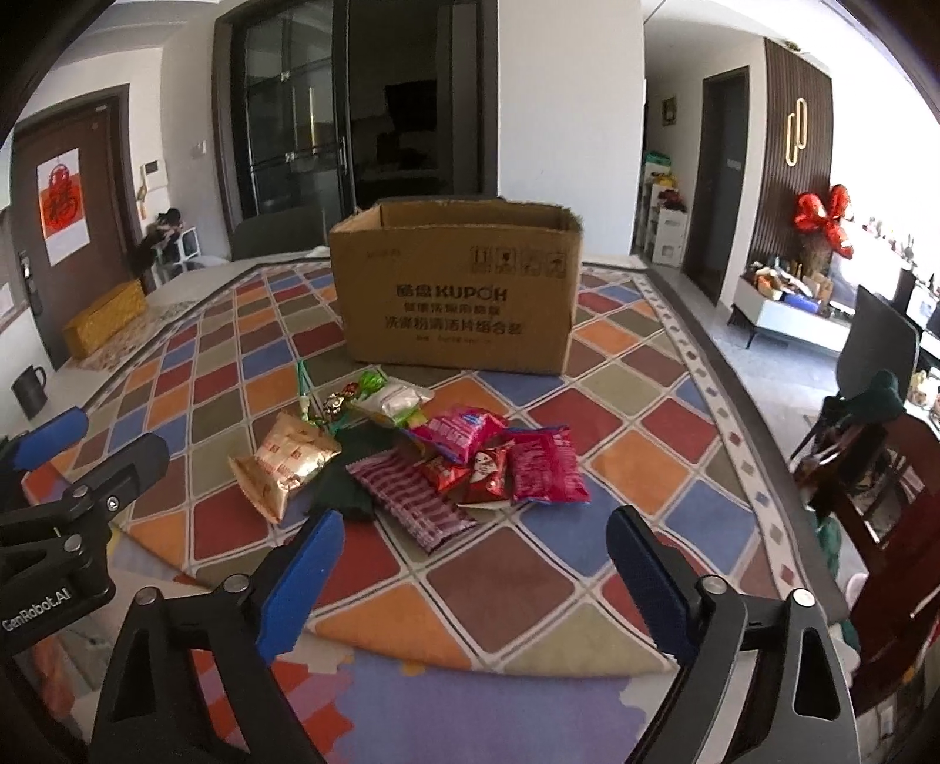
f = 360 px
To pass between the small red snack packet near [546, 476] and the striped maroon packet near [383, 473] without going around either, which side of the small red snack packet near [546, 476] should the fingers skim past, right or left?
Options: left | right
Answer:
left
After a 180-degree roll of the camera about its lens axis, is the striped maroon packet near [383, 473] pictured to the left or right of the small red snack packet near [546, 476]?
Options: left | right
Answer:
right
